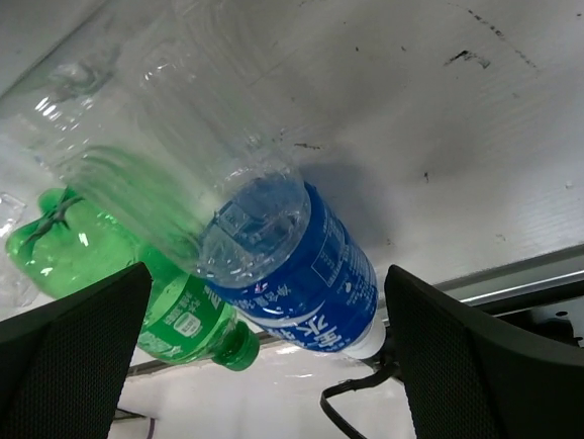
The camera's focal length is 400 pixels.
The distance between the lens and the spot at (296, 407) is 18 inches.
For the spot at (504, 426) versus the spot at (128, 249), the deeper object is the spot at (128, 249).
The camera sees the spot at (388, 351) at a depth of 13 inches.
